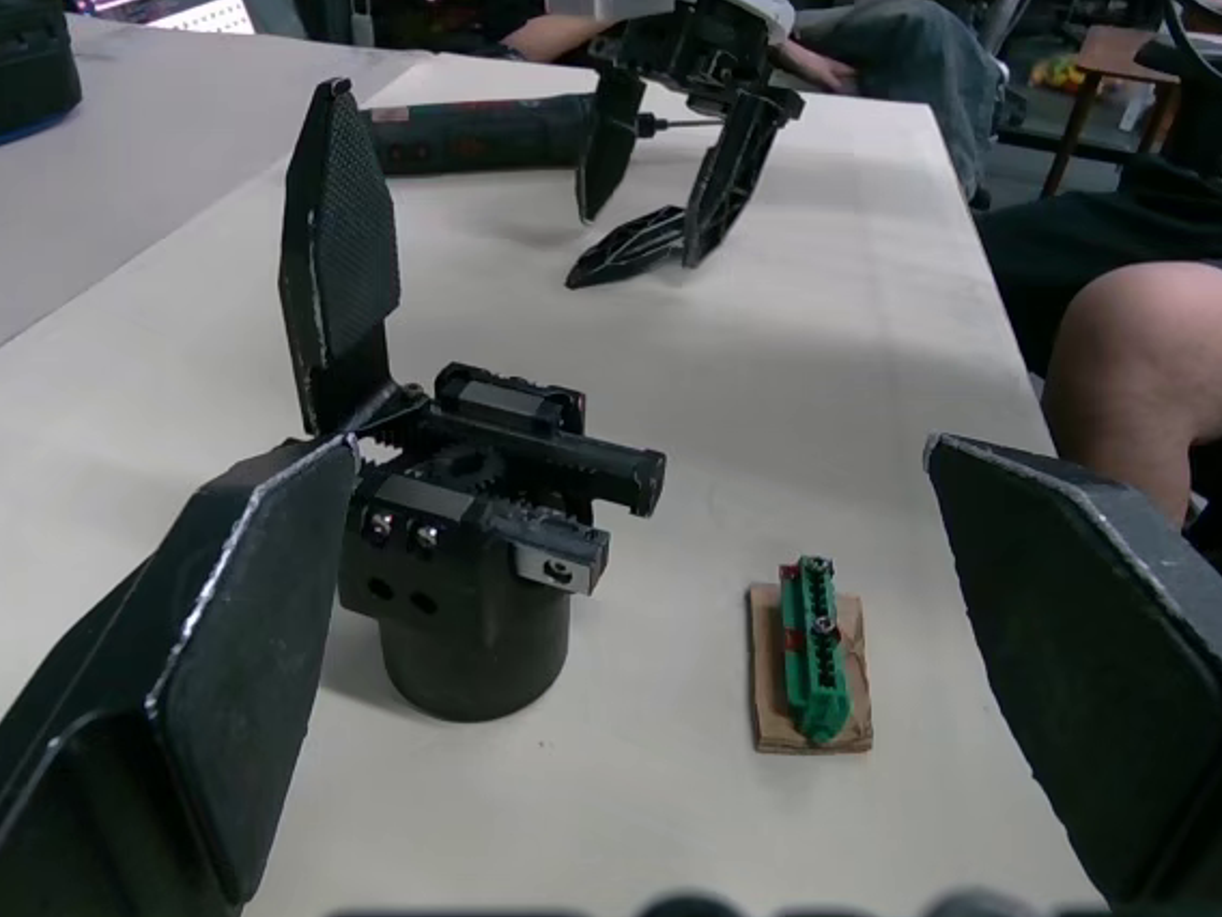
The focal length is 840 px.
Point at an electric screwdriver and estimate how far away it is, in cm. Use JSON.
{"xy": [474, 136], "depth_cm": 44.9}
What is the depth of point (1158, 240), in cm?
84.5
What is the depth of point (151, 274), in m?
0.38
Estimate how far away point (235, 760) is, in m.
0.07
